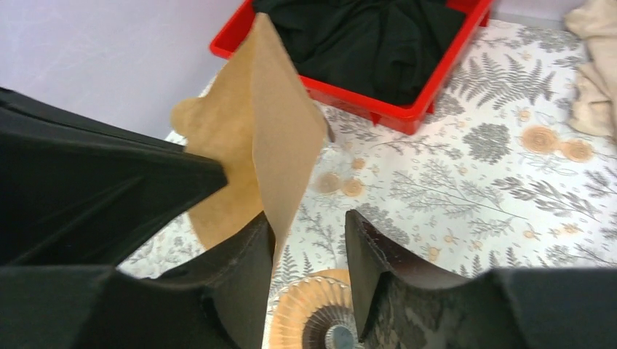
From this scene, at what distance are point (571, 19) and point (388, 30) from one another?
0.253 metres

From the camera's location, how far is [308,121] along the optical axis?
14.9 cm

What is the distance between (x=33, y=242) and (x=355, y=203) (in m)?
0.386

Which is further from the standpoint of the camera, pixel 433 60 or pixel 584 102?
pixel 433 60

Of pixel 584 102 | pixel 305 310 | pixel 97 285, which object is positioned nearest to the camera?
pixel 97 285

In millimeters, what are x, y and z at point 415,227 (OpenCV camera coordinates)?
(137, 65, 412)

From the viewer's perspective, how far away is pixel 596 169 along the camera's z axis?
36.7 cm

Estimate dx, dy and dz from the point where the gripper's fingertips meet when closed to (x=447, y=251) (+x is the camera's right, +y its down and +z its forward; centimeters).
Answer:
(16.9, 7.3, 23.8)

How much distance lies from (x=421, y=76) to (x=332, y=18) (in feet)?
0.682

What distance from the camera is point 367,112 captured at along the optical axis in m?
0.475

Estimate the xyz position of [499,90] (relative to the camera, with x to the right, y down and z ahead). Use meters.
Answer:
(0.270, -0.126, 0.448)

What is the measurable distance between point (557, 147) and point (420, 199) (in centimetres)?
17.9

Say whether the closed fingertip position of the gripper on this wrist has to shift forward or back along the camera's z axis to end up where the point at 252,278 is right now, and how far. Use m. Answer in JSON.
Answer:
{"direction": "back", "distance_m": 0.058}

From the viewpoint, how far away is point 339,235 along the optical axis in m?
0.444

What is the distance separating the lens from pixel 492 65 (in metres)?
0.467

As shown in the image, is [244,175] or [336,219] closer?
[244,175]

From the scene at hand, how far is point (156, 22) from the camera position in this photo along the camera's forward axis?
23.60 inches

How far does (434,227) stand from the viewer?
0.404m

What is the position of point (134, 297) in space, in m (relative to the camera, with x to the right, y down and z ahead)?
(-0.022, 0.015, 0.038)

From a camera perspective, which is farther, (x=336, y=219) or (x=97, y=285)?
(x=336, y=219)

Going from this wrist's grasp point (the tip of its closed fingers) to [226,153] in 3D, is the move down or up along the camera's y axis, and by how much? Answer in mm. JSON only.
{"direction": "up", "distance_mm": 29}

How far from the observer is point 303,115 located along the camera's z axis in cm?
14.4

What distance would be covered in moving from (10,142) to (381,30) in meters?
0.493

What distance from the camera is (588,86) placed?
0.398 metres

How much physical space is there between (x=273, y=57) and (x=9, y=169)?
0.090 metres

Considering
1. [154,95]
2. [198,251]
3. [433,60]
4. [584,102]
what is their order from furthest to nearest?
[154,95] > [198,251] > [433,60] > [584,102]

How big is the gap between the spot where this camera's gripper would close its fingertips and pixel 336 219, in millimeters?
310
